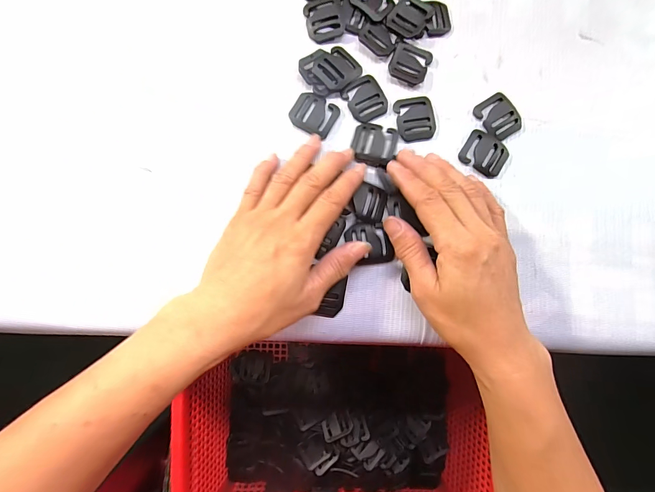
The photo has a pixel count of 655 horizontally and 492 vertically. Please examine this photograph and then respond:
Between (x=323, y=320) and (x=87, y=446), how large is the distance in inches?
6.00

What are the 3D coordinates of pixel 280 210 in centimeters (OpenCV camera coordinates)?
(-3.1, -2.4, 23.0)

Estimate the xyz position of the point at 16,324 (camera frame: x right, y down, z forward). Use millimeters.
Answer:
(-343, 87, 382)

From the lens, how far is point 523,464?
0.210 meters

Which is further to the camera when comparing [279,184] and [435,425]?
[435,425]

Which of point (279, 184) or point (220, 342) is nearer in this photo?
point (220, 342)

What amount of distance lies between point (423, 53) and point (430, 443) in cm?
39.9

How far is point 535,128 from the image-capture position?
28.1 cm

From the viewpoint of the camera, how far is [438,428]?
39.8cm

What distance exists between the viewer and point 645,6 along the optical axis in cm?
30.8

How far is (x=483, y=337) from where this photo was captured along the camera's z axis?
0.208 m

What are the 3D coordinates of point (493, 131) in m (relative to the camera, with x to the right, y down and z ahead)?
(0.133, -0.092, 0.278)

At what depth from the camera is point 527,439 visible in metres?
0.205

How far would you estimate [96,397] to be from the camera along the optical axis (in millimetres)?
193

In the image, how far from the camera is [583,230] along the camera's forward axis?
272 mm

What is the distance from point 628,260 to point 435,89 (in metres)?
0.201

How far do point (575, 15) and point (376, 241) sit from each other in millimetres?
264

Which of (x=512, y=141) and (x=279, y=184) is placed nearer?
(x=279, y=184)

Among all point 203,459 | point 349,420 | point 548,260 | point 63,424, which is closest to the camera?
point 63,424

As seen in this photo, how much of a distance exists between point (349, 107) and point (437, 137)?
74 millimetres

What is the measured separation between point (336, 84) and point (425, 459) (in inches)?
15.65

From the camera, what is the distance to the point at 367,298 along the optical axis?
258mm

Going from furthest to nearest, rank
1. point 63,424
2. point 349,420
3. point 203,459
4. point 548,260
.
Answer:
1. point 349,420
2. point 203,459
3. point 548,260
4. point 63,424
